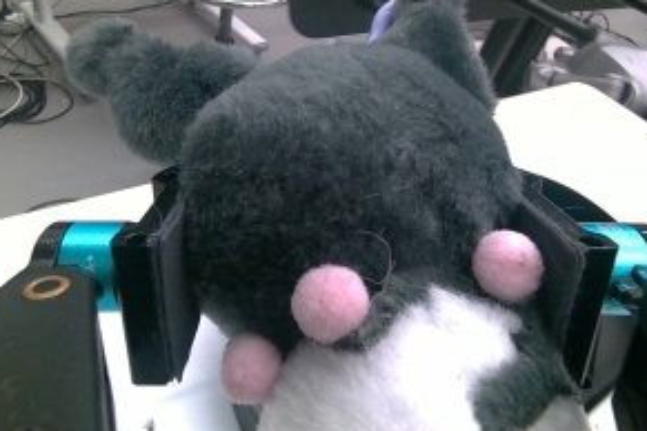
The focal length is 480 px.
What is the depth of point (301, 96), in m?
0.08
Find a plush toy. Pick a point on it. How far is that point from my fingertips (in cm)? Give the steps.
Where the fingertips would meet: pixel (339, 225), depth ≈ 11.4 cm
Plush toy: pixel (365, 276), depth ≈ 7.9 cm
Forward = object depth − fingertip depth = 7.9 − 11.4 = -3.5 cm
Right of the fingertips ≈ 0.2 cm
Down from the fingertips ≈ 0.6 cm
Straight-line distance = √(forward² + right² + down²) = √((-3.5)² + 0.2² + 0.6²) = 3.6 cm
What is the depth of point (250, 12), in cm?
195.5
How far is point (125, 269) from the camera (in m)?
0.08
